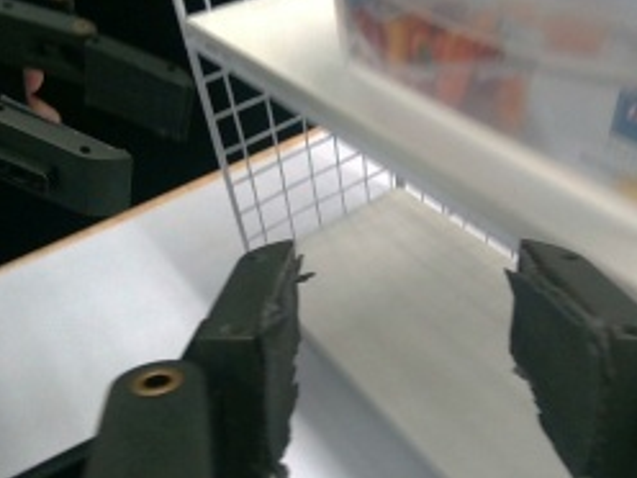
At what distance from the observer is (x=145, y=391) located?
0.210ft

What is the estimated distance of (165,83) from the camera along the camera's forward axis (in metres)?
0.20

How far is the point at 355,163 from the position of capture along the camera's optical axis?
523mm

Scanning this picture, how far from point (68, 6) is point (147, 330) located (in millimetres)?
262

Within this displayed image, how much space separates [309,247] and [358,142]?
23.2 cm

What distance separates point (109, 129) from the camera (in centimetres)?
103.6

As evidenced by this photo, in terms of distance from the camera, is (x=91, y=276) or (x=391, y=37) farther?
(x=91, y=276)

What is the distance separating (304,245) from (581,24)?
0.33 metres

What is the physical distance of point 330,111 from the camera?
0.739 ft

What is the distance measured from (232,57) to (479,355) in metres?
0.23

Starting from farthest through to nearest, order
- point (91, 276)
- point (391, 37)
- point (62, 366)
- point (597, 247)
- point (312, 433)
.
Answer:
1. point (91, 276)
2. point (62, 366)
3. point (312, 433)
4. point (391, 37)
5. point (597, 247)

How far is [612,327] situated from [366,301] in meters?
0.32

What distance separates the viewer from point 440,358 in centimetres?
34.7

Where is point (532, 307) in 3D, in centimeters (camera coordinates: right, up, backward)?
(3.5, -1.1, -8.9)

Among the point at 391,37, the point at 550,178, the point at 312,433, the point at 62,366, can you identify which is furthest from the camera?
the point at 62,366

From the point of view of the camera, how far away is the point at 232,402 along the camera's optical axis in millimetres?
70

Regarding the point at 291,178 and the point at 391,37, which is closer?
the point at 391,37

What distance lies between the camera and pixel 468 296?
381 mm

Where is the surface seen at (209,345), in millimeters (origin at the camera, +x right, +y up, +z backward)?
(-13, -13, -67)

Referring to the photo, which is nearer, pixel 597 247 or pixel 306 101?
pixel 597 247

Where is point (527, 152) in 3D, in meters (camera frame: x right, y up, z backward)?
(0.066, 0.027, -0.172)

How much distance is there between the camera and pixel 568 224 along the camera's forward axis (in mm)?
152

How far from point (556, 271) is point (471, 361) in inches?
10.64
